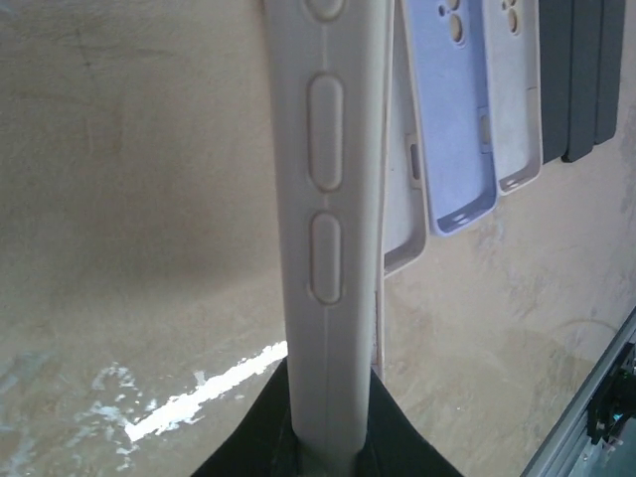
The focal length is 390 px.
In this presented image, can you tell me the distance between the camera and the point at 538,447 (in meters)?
0.419

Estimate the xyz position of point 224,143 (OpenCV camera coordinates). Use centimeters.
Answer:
(-3.7, -3.7, 14.9)

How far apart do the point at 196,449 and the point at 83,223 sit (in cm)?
10.0

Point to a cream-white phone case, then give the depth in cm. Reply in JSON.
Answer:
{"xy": [328, 199], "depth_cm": 4.7}

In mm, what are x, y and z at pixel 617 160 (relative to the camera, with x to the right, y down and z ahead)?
(379, -101, 488)

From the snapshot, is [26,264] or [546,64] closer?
[26,264]

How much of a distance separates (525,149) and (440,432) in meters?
0.226

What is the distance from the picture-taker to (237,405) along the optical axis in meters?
0.166

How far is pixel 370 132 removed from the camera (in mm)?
45

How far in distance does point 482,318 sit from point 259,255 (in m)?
0.212

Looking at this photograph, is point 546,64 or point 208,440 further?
point 546,64

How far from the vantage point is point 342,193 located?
0.154 ft

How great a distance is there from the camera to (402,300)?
232 mm

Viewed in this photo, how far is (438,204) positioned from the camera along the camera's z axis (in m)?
0.237

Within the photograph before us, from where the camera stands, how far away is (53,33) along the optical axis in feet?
0.364

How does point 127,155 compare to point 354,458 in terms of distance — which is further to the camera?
point 127,155

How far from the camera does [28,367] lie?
116mm

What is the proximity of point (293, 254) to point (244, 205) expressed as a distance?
4.39 inches
